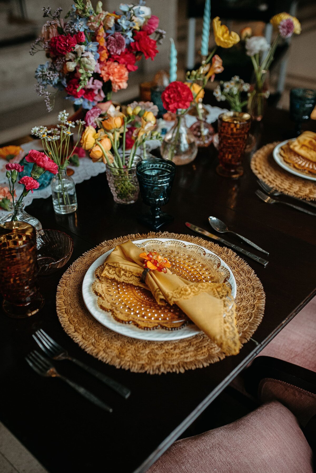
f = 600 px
- Find the depth of the gold lace glass dish at <142, 298>.
a. 70.0 cm
b. 166.8 cm
c. 108.1 cm
- c.
- how far between the gold lace glass dish at <142, 298> and the spot at <122, 297>
a. 1.6 cm
b. 0.7 cm
c. 3.6 cm
d. 0.3 cm
- c.
- camera to the yellow cloth napkin at <180, 293> distance pls
a. 102.7 cm
b. 472.8 cm
c. 220.3 cm
- a.
- Is the white dinner plate at <131, 327> less than 50 cm away from where the picture was taken?
a. No
b. Yes
- a.
- Depth of the round fringed charger at <146, 348> from the viewer?
a. 69.1 cm
b. 100.6 cm
c. 146.6 cm
- b.
- i need the depth for the silver fork at <64, 355>
a. 212.2 cm
b. 99.5 cm
c. 965.7 cm
d. 452.7 cm
- b.
